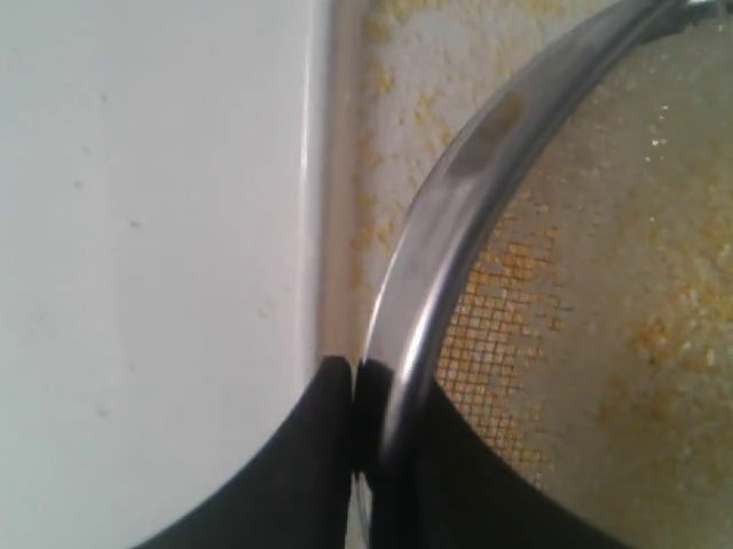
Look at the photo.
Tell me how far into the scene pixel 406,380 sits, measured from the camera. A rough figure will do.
83 mm

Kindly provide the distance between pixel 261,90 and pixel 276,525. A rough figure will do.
141 mm

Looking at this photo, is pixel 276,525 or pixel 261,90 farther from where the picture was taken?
pixel 261,90

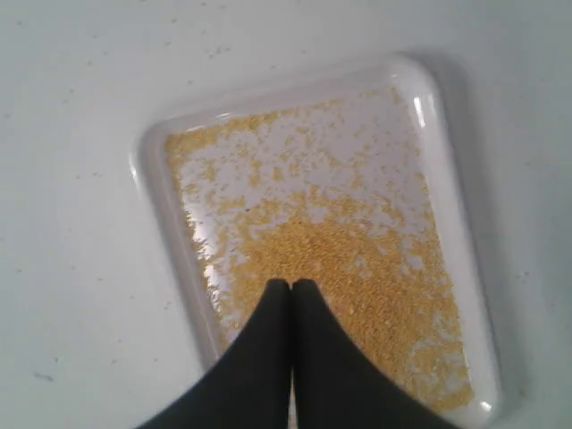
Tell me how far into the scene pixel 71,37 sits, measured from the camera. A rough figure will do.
278 mm

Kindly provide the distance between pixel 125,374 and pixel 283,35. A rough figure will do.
250 mm

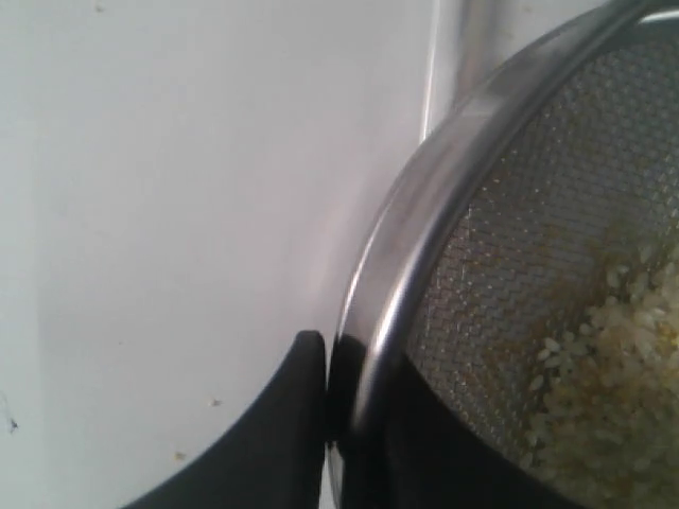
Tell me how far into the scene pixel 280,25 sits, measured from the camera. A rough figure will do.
125 mm

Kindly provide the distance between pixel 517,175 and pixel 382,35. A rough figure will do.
48 mm

